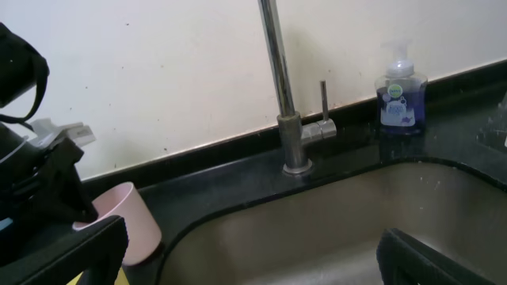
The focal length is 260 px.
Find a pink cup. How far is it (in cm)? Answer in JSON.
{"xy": [108, 202], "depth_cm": 34.1}
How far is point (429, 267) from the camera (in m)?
0.071
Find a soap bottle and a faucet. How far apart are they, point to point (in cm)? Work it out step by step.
Soap bottle: pixel (400, 86), depth ≈ 46.9 cm
Faucet: pixel (298, 134), depth ≈ 42.0 cm
Gap across the image ≈ 21.5 cm
Depth gap = 46.9 - 42.0 = 4.9 cm
Straight-line distance = sqrt(gap across the image^2 + depth gap^2) = sqrt(21.5^2 + 4.9^2) = 22.1 cm
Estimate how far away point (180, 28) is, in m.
0.443
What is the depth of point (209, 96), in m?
0.491
